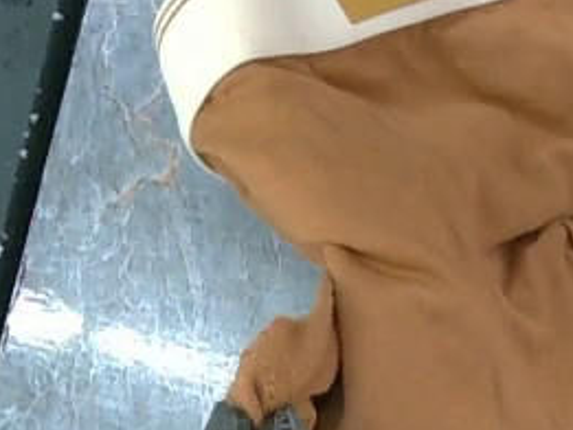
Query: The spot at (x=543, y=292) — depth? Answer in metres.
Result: Measured from the camera, the spot at (x=543, y=292) is 0.224 m away.
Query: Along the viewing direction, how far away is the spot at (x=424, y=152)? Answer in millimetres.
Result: The spot at (x=424, y=152) lies at roughly 212 mm from the camera.
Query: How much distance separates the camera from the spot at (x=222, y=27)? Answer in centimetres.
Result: The z-distance from the camera to the spot at (x=222, y=27) is 21.5 cm.
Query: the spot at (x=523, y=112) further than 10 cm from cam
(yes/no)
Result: yes
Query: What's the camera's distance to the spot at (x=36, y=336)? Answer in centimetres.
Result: The range from the camera to the spot at (x=36, y=336) is 27.3 cm.
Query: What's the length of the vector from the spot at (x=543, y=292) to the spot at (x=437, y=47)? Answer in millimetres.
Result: As the crow flies, the spot at (x=543, y=292) to the spot at (x=437, y=47) is 72 mm.
